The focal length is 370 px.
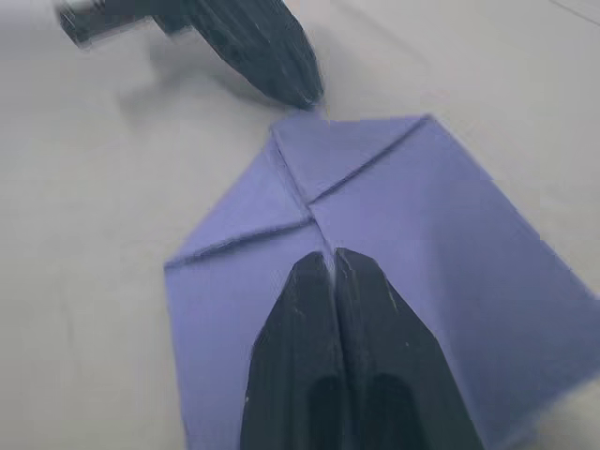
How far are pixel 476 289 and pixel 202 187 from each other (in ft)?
0.299

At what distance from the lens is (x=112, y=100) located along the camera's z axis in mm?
157

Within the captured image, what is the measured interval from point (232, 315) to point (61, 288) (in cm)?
5.2

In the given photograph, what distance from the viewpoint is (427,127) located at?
0.137m

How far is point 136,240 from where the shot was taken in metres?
0.113

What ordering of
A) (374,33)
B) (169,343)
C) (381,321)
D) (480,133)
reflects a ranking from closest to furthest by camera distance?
(381,321) → (169,343) → (480,133) → (374,33)

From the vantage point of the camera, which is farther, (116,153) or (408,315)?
(116,153)

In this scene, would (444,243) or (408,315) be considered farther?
(444,243)

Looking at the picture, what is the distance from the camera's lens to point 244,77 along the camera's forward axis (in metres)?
0.156

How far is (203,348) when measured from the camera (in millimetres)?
91

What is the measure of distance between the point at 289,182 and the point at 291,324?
0.213 ft

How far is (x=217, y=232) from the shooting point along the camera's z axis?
11.1cm

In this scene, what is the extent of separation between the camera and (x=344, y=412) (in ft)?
0.197

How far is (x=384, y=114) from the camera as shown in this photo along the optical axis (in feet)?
0.470

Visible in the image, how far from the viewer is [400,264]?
10.6 centimetres

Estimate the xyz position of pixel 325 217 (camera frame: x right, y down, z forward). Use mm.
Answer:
(8, -1, 115)

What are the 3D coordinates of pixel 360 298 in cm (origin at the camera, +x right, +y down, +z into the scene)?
(1.2, 1.5, 7.1)

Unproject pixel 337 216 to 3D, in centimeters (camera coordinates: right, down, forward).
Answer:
(1.2, -0.2, 11.6)

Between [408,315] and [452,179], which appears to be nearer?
[408,315]

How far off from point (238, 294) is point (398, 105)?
0.100m

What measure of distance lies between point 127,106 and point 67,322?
0.312 ft

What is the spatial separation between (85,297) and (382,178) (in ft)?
0.320

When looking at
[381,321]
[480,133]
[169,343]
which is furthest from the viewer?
[480,133]
